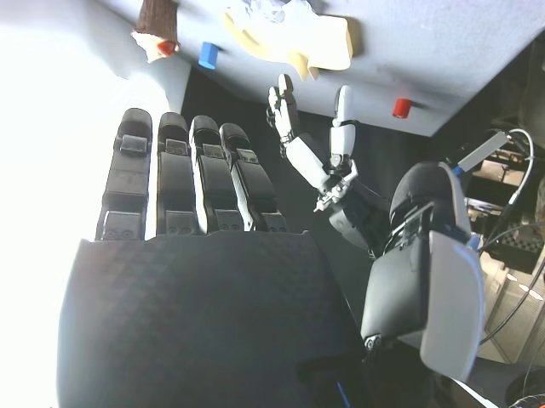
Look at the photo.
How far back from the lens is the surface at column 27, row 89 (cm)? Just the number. 39.1
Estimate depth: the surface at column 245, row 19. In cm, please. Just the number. 37.8
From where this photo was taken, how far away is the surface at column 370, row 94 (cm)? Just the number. 56.1
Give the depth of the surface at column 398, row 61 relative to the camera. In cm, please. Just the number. 40.0
